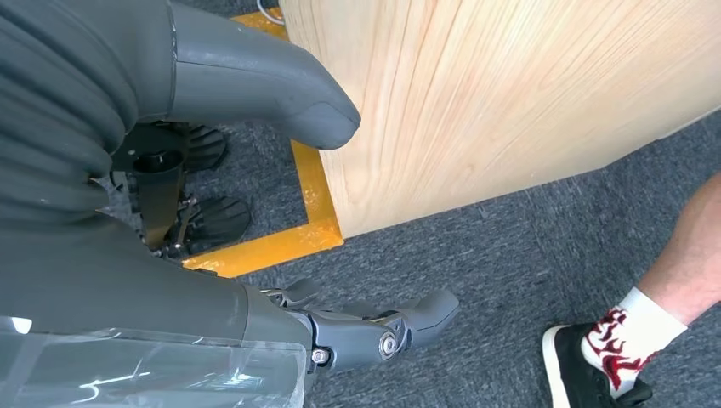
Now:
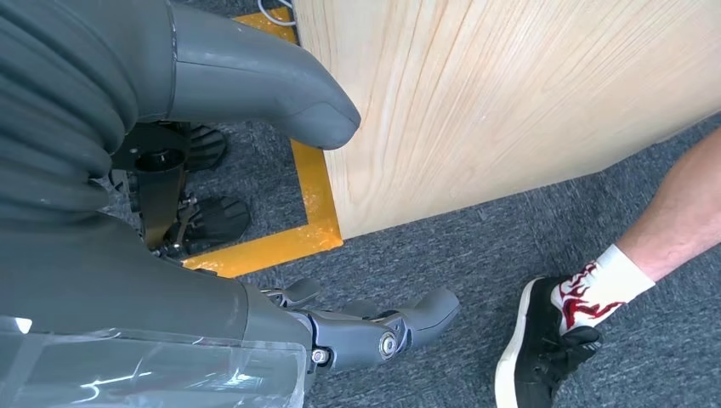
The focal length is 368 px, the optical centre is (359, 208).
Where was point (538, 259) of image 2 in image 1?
[540, 257]
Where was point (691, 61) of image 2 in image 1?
[691, 57]
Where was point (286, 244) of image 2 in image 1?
[286, 243]
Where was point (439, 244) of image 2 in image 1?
[440, 242]
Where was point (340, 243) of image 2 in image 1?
[341, 242]
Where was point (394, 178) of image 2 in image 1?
[392, 177]
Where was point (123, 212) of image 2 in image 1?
[125, 213]
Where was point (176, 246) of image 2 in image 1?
[177, 246]
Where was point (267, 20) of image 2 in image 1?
[266, 20]
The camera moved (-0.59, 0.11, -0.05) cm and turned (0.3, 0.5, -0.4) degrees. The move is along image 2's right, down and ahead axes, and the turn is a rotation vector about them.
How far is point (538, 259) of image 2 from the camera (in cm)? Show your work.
Match in image 1: (540, 257)
Lens distortion: small
With the camera's turn undone = (540, 257) rotated by (-0.3, -0.5, 0.4) degrees = (536, 260)
Disparity in x = 536 − 538 = -2 px, too small to triangulate
Depth ≈ 74.8 cm
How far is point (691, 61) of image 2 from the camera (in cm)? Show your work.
Match in image 1: (691, 57)
Lens distortion: small
With the camera's turn undone = (691, 57) rotated by (-0.3, -0.5, 0.4) degrees = (686, 63)
Disparity in x = 686 − 691 = -5 px, too small to triangulate
Depth ≈ 33.5 cm
